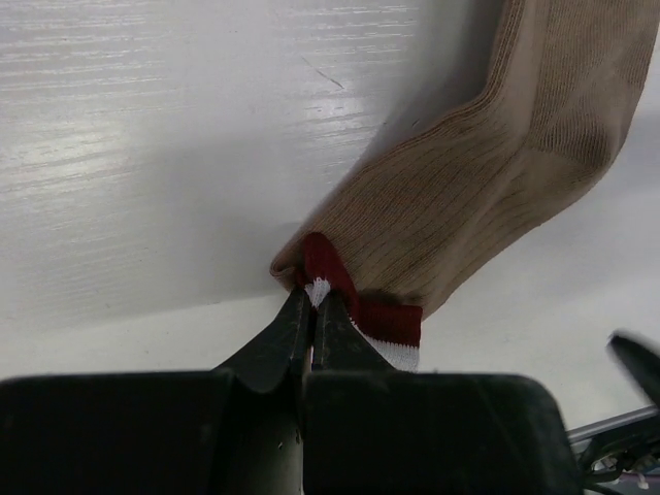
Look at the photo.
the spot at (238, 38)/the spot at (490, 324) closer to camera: the spot at (238, 38)
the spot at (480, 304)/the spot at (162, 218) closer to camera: the spot at (162, 218)
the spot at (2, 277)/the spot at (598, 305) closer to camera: the spot at (2, 277)
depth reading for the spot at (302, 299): 12.9cm
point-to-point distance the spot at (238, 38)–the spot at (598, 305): 22.2cm
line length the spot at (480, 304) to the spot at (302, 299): 10.0cm
